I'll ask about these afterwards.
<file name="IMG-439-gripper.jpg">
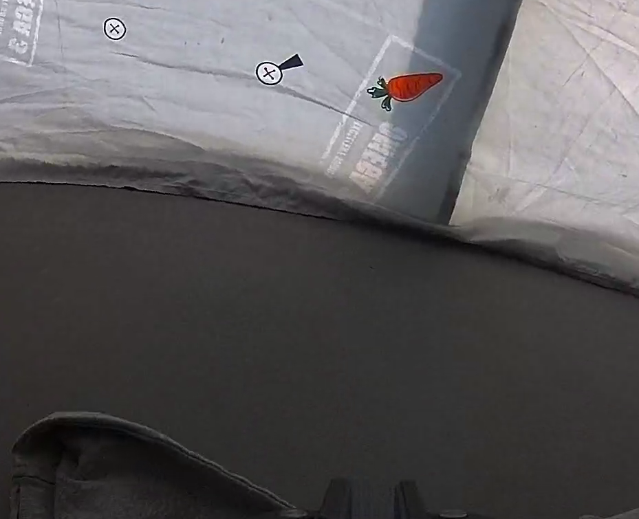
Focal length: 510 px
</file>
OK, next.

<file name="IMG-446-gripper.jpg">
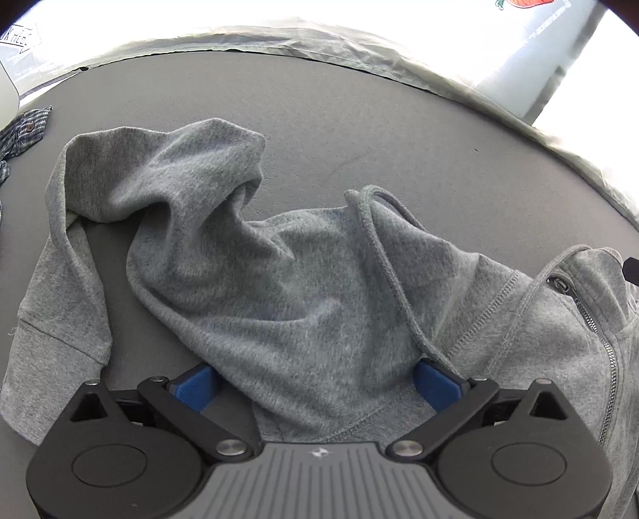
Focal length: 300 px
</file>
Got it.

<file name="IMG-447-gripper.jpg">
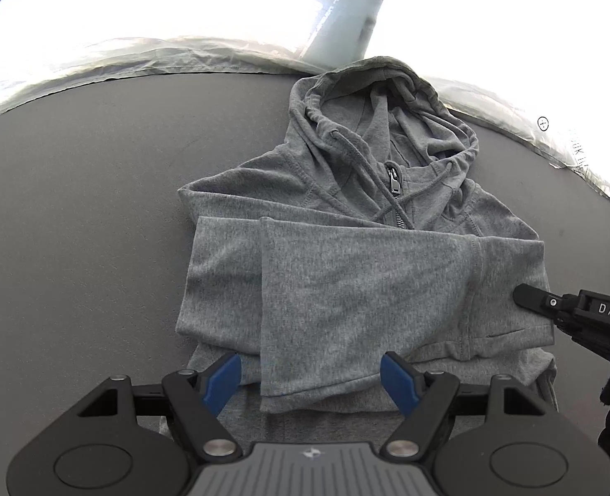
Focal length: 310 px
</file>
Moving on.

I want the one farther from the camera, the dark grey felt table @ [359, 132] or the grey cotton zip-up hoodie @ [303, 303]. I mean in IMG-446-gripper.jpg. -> As for the dark grey felt table @ [359, 132] and the grey cotton zip-up hoodie @ [303, 303], the farther away is the dark grey felt table.
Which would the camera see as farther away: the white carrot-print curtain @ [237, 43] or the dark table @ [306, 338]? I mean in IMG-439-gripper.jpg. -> Comparing the dark table @ [306, 338] and the white carrot-print curtain @ [237, 43], the more distant object is the white carrot-print curtain.
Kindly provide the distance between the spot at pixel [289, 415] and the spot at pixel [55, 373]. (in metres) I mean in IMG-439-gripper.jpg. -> The spot at pixel [289, 415] and the spot at pixel [55, 373] sit about 0.185 m from each other.
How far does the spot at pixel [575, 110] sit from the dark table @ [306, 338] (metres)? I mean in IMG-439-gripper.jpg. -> The distance of the dark table @ [306, 338] from the spot at pixel [575, 110] is about 0.358 m.
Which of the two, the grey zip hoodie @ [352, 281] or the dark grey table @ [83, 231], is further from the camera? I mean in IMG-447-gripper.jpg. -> Of the grey zip hoodie @ [352, 281] and the dark grey table @ [83, 231], the one sitting further away is the dark grey table.
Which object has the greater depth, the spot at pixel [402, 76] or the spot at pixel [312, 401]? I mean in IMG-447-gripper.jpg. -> For the spot at pixel [402, 76] versus the spot at pixel [312, 401], the deeper object is the spot at pixel [402, 76].
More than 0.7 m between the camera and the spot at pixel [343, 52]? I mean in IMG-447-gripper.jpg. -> No
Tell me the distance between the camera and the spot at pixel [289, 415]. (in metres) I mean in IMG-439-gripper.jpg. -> Measured from the camera, the spot at pixel [289, 415] is 0.350 m away.
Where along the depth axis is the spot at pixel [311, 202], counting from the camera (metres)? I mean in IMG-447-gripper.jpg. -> The scene depth at the spot at pixel [311, 202] is 0.272 m.
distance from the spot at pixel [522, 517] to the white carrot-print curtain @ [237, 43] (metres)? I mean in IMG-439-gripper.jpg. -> The straight-line distance between the spot at pixel [522, 517] and the white carrot-print curtain @ [237, 43] is 0.508 m.
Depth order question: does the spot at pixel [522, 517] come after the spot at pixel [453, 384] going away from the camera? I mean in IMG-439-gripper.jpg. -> No
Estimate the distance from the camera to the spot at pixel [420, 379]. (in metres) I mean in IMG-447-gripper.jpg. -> Relative to the camera, the spot at pixel [420, 379] sits at a depth of 0.095 m.
